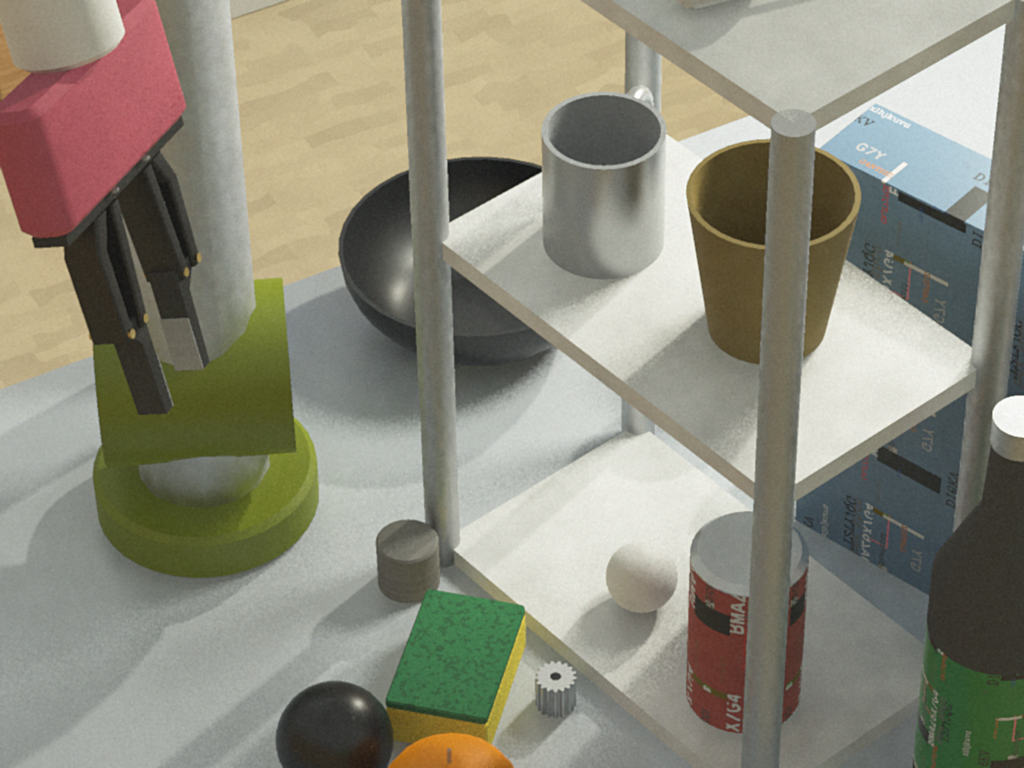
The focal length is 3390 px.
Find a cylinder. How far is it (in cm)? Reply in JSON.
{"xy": [407, 560], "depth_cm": 201.1}
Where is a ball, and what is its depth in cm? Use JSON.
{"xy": [641, 576], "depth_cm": 198.1}
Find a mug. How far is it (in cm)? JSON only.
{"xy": [604, 183], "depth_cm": 181.6}
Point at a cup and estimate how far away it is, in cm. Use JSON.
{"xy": [741, 216], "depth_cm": 182.3}
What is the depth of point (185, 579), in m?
2.054
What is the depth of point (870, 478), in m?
2.011
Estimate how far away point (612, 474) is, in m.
2.097
